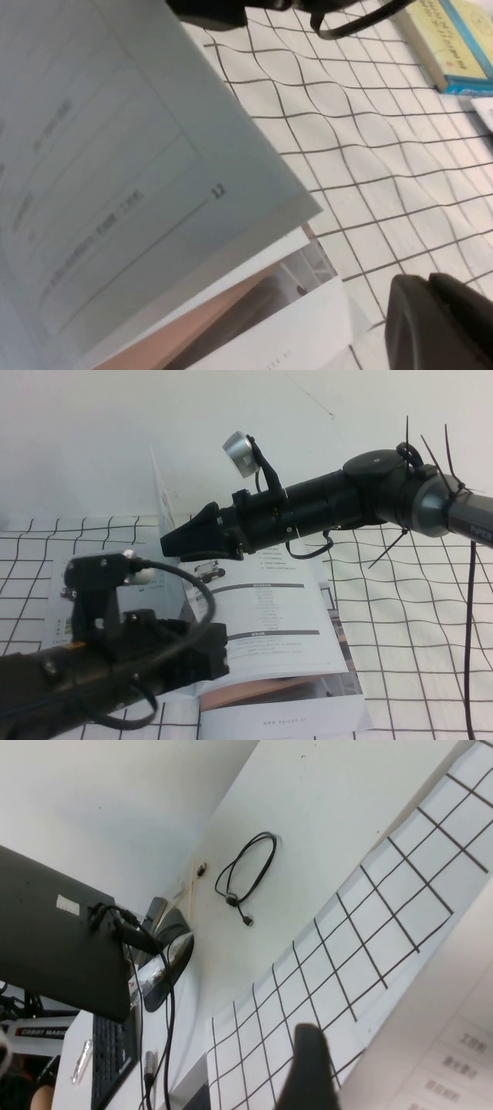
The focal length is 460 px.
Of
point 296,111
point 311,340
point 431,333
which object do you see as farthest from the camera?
point 296,111

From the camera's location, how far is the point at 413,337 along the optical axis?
9.0 centimetres

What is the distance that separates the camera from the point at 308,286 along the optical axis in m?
0.36

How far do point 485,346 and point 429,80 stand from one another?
646 mm

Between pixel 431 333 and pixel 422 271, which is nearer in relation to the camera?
pixel 431 333

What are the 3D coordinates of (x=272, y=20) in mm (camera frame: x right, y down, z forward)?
(34, -205, 561)

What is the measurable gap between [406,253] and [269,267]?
0.16m

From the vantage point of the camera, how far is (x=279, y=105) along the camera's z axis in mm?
480

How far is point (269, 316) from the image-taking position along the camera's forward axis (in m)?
0.33

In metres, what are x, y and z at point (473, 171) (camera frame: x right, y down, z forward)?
(0.286, -0.025, 0.585)

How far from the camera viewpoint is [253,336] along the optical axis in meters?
0.32

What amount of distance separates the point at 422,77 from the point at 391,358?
2.047 ft

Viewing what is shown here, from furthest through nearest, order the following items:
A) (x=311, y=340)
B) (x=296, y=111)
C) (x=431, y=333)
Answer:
(x=296, y=111), (x=311, y=340), (x=431, y=333)

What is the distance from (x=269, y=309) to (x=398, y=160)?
0.883 feet

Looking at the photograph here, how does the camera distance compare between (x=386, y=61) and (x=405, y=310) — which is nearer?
(x=405, y=310)

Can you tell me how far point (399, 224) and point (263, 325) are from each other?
0.20m

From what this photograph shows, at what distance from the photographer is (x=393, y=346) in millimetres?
109

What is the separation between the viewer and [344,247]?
410mm

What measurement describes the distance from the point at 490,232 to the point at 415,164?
11.2 centimetres

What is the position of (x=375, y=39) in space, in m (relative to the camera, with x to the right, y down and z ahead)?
(0.185, -0.213, 0.658)

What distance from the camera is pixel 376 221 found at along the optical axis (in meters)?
0.45

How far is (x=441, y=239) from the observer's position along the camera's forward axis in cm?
47.7

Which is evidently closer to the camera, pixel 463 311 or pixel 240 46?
pixel 463 311
